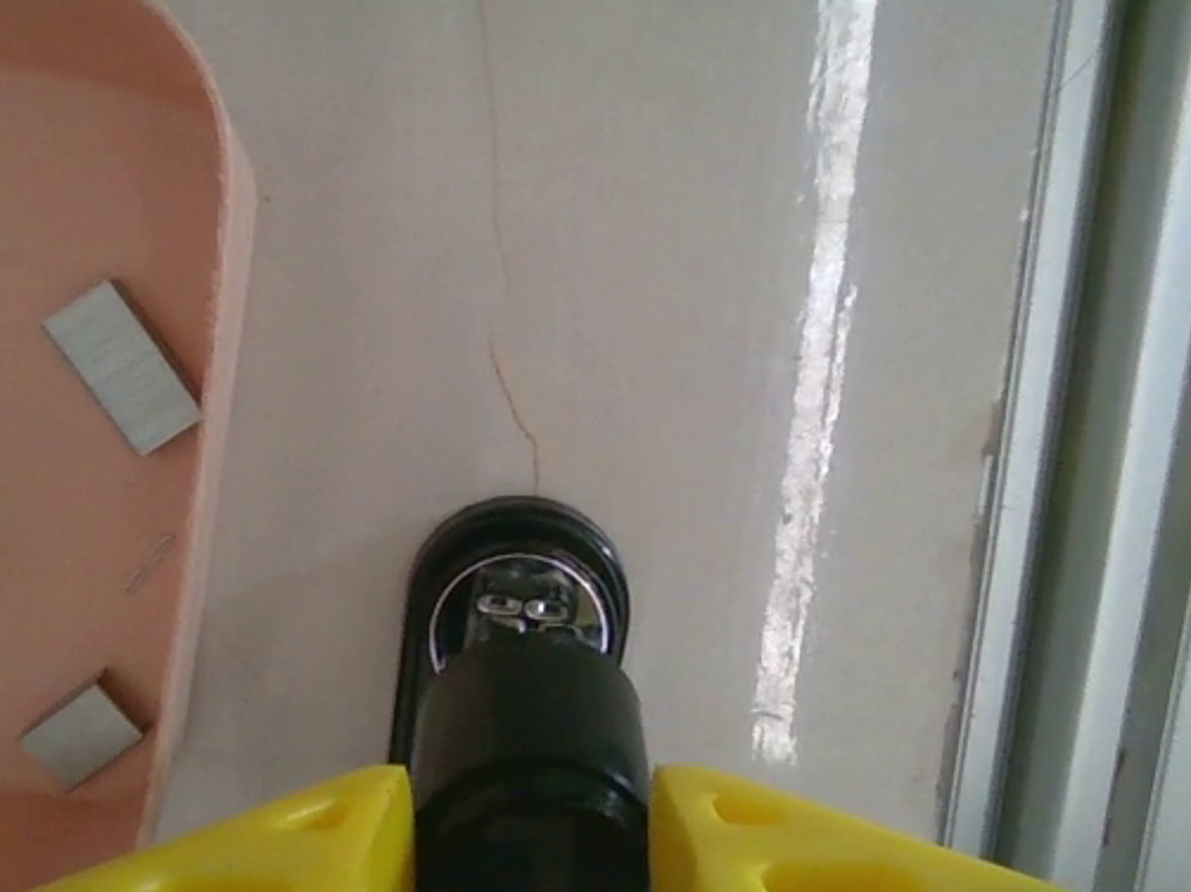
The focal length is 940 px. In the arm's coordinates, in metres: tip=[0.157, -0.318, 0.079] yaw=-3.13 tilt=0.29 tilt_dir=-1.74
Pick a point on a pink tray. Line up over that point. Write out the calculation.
Pink tray: at (219, 255)
Where the gripper would land: (531, 813)
Offset right in the picture ~ -0.042 m
Offset up in the picture ~ 0.058 m
Picture right, in the arm's axes = (cos(yaw), sin(yaw)) = (cos(-3.13), sin(-3.13)) = (-1.000, -0.012)
Picture up, in the arm's axes = (-sin(yaw), cos(yaw)) = (0.012, -1.000)
Move = offset right * picture right + offset up * picture up = -0.042 * (-1.000, -0.012) + 0.058 * (0.012, -1.000) = (0.043, -0.057) m
New position = tip + move = (0.157, -0.318) + (0.043, -0.057) = (0.200, -0.375) m
Length of the move = sqrt(0.043**2 + (-0.057)**2) = 0.071 m
Lined up before moving (within 0.02 m)? 0.071 >= 0.02, so no
